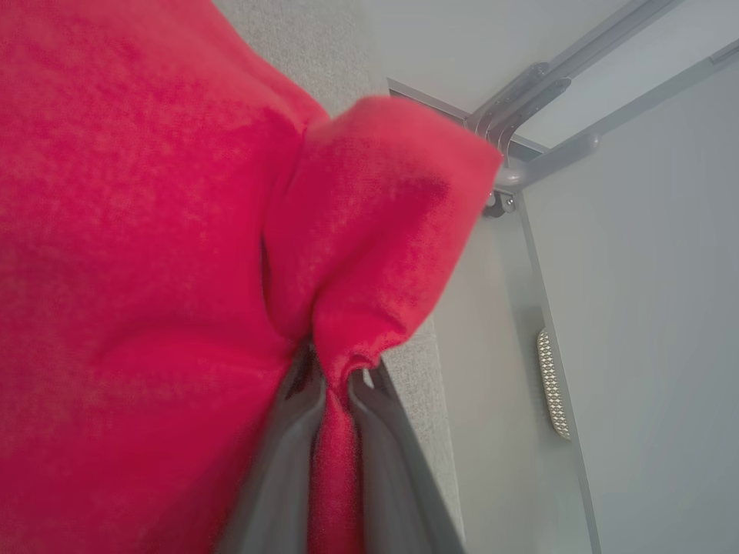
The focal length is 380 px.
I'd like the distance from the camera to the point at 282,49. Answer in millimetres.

177 millimetres.

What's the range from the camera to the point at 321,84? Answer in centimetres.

18.9 centimetres.

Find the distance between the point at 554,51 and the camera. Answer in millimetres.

703 millimetres.

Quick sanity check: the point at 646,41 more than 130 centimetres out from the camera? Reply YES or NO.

NO.

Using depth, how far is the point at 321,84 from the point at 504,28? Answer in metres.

0.603 metres.

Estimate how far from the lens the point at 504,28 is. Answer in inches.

25.7 inches.

